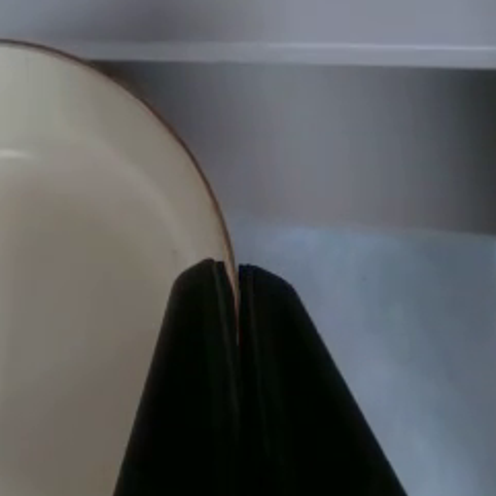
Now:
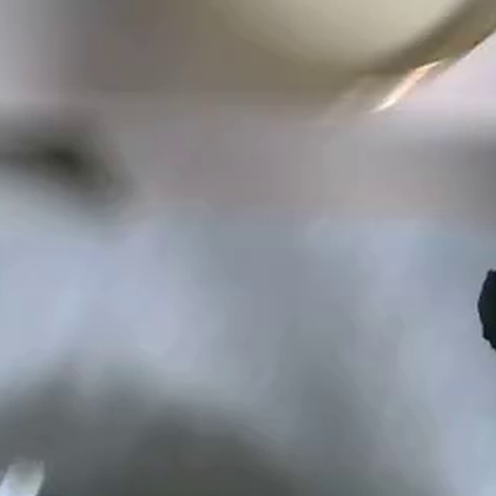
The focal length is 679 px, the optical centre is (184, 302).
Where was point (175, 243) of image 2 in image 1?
hidden
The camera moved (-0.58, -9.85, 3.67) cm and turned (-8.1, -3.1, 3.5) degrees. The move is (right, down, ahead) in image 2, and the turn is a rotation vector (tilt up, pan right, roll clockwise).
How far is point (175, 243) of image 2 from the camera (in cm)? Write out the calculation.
Same point in image 1: hidden, so can't triangulate
Depth by eye: about 70.9 cm
